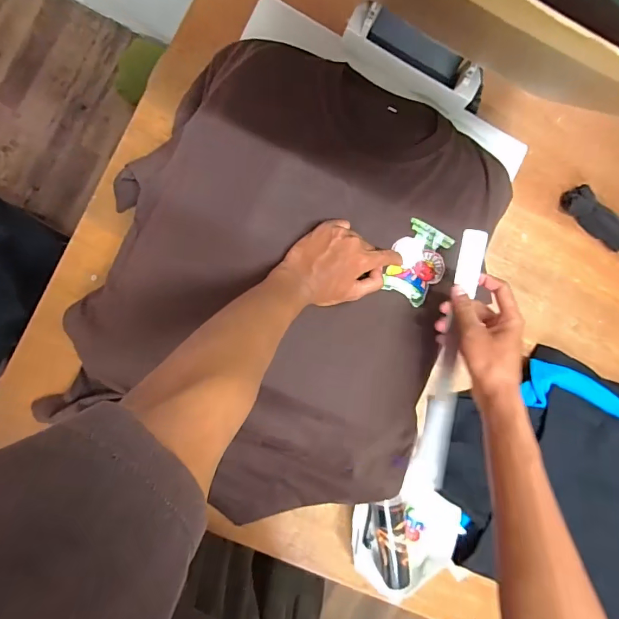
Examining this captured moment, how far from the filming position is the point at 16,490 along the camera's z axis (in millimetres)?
141

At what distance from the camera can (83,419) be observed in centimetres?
17.1

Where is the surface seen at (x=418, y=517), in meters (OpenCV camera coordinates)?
(0.184, 0.348, 0.702)

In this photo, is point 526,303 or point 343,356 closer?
point 343,356

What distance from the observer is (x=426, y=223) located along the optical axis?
1.816 ft

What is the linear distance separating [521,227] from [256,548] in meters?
0.663

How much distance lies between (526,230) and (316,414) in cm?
45.8

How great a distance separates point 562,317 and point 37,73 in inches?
65.72

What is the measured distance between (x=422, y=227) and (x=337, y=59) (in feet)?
0.805

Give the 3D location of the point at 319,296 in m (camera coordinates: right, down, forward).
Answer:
(0.013, -0.016, 0.506)

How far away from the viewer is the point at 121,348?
0.533 m

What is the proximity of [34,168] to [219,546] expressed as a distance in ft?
4.370

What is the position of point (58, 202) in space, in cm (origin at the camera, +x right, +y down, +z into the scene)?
(-86.0, -36.7, 142.5)

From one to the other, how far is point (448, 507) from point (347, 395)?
0.305 m

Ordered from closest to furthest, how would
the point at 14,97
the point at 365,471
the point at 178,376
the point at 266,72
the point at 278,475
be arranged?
the point at 178,376 → the point at 266,72 → the point at 365,471 → the point at 278,475 → the point at 14,97

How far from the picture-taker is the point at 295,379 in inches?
21.42

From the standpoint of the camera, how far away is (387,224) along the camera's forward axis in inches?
21.60

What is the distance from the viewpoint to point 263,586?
652 millimetres

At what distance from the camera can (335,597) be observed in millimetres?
1494

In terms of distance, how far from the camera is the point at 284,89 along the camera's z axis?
0.518 metres

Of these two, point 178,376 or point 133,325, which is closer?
point 178,376

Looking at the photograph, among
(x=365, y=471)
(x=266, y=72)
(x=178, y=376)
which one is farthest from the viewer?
(x=365, y=471)

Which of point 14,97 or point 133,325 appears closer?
point 133,325
